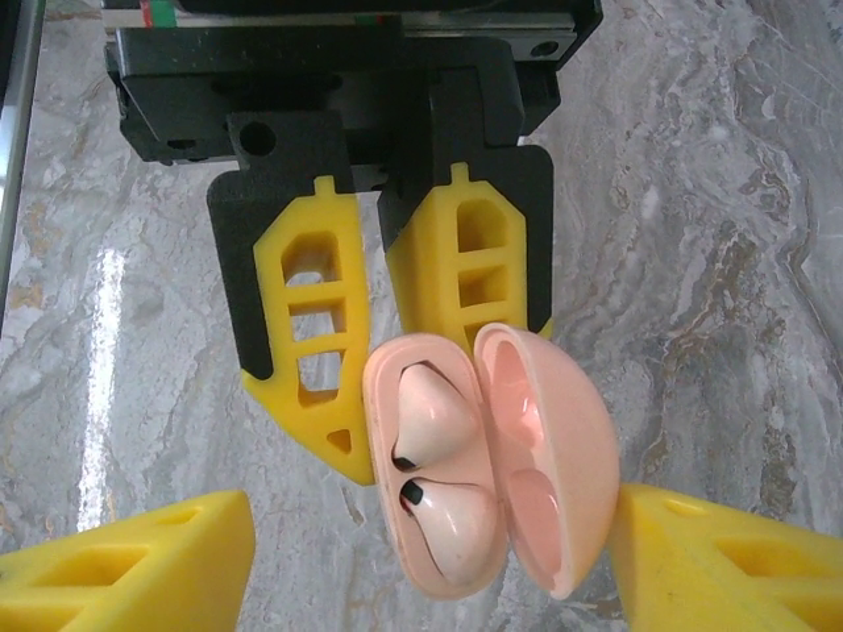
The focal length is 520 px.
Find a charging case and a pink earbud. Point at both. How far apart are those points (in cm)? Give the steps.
Charging case: at (545, 460), depth ≈ 8.2 cm
Pink earbud: at (455, 514), depth ≈ 8.7 cm
Difference in the image plane ≈ 1.8 cm
Depth difference = 8.7 − 8.2 = 0.5 cm
Total distance = √(difference in the image plane² + depth difference²) = √(1.8² + 0.5²) = 1.9 cm
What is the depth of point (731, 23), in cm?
49.9
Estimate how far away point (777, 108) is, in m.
0.47
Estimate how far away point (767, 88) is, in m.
0.48
